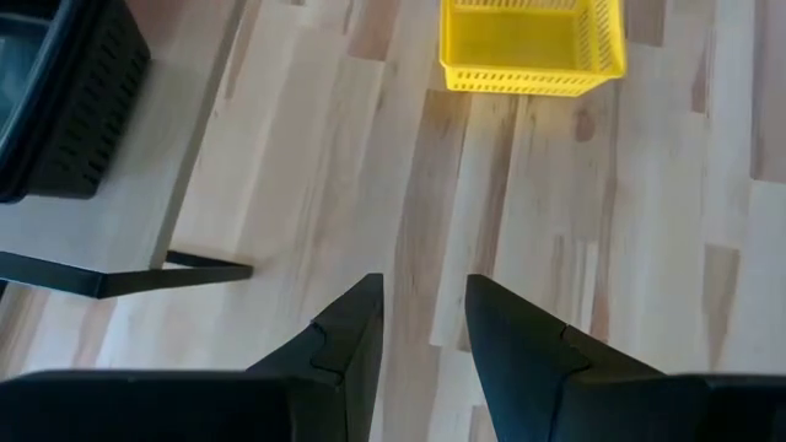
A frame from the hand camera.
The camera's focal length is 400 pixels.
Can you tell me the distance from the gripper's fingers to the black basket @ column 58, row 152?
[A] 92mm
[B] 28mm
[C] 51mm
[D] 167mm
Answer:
[D] 167mm
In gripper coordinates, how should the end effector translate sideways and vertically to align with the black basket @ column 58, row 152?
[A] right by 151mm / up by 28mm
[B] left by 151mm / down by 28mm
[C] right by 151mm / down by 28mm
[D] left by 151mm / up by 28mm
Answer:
[D] left by 151mm / up by 28mm
